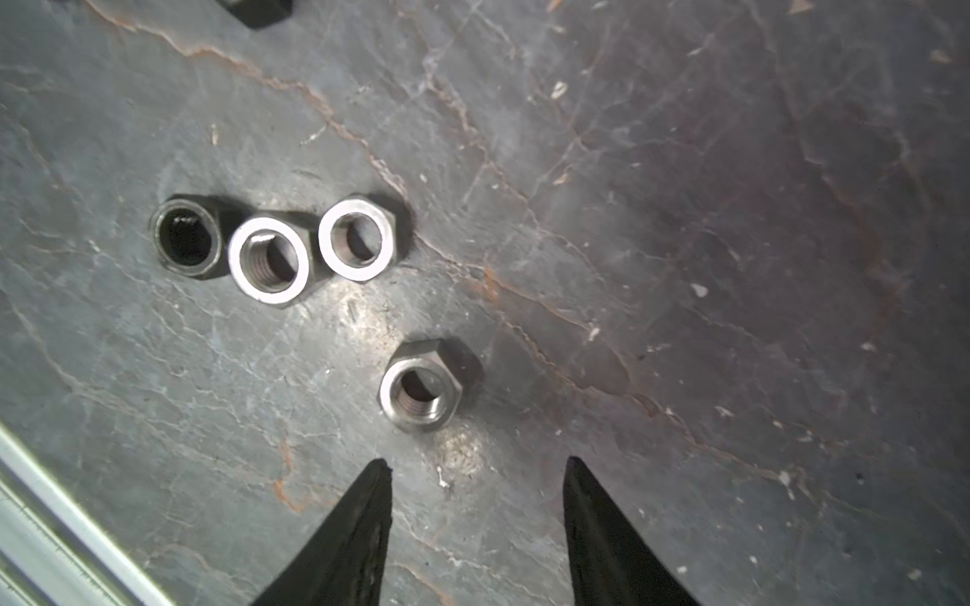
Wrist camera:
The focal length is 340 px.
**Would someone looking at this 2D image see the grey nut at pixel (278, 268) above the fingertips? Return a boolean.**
true

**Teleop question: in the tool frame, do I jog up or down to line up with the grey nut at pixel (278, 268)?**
up

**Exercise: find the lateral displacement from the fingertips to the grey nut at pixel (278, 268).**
6.1 centimetres to the left

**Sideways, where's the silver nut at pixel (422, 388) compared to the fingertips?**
1.7 centimetres to the left

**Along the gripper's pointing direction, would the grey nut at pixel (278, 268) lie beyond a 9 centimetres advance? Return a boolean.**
false

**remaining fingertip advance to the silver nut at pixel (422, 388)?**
2.6 centimetres

